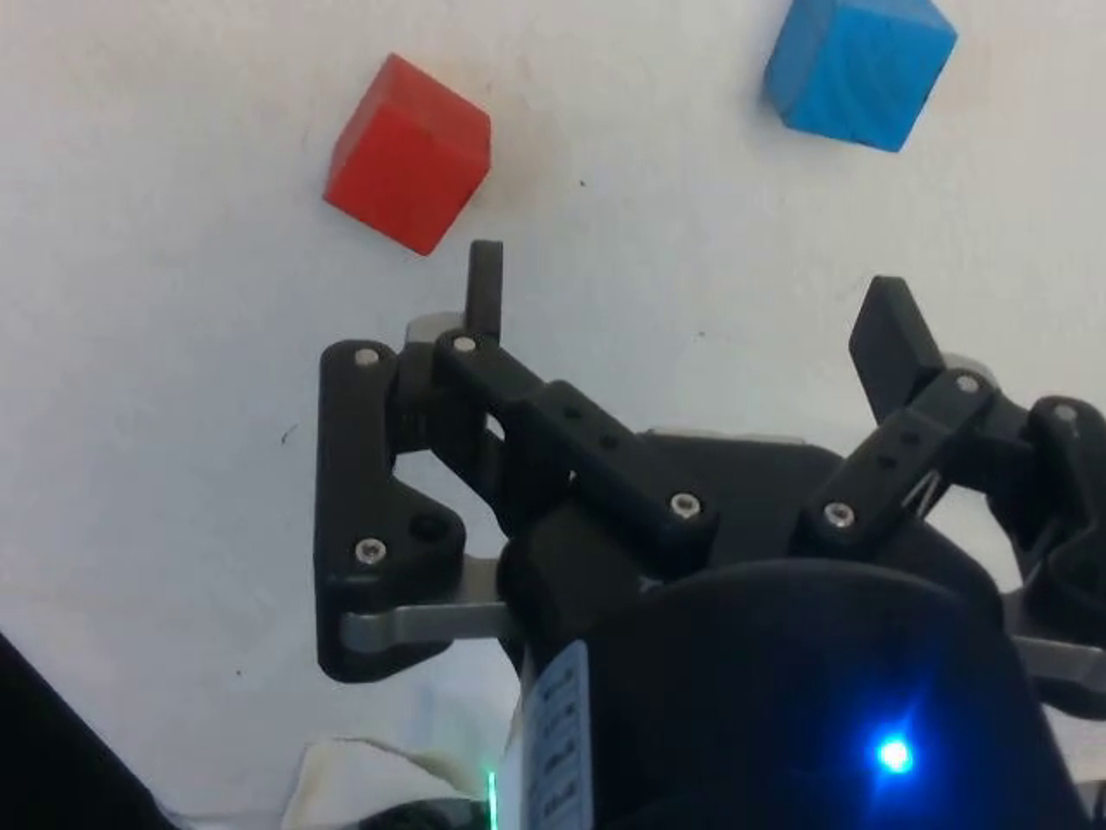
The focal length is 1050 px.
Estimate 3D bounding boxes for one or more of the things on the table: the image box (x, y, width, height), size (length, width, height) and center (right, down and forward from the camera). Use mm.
1. red cube: [325, 54, 166, 200]; [51, 51, 50]; [-59, -109, 432] mm

